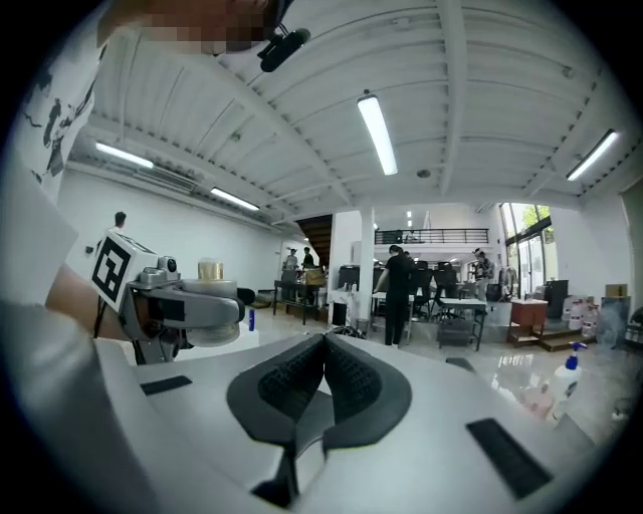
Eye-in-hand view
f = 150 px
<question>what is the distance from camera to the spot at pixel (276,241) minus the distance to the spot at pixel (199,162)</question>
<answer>3.78m</answer>
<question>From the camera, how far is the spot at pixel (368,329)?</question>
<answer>2.86m</answer>
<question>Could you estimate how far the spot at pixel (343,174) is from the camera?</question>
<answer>2.76m</answer>
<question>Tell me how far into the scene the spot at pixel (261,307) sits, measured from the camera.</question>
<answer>4.18m</answer>
